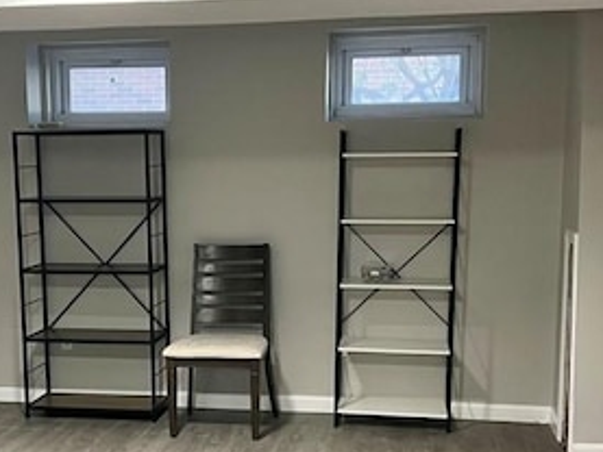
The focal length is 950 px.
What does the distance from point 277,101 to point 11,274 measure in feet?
6.31

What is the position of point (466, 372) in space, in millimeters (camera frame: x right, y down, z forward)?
(931, 840, 5489)

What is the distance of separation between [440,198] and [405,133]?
412mm

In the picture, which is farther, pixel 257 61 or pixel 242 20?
pixel 257 61

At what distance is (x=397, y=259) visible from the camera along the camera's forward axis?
18.0 ft

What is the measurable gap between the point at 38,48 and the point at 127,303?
1617 millimetres

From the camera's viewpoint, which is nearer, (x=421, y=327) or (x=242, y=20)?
(x=242, y=20)

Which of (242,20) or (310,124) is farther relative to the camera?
(310,124)

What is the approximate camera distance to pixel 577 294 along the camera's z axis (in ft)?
15.4

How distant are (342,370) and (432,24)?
2.00m

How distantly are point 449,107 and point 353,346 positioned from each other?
56.7 inches

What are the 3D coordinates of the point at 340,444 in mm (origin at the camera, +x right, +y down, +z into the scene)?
(204, 1152, 4980)

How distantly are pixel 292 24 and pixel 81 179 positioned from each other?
153 cm

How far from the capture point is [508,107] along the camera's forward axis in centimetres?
538

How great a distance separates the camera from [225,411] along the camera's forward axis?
556 centimetres

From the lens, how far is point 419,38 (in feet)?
18.1

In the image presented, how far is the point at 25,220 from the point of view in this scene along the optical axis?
567cm

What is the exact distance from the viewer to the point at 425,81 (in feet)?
18.1

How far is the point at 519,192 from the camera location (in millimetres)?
5403

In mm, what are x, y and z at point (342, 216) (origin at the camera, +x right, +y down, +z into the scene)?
(225, -51, 5431)

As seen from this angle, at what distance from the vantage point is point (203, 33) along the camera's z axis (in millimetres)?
5480
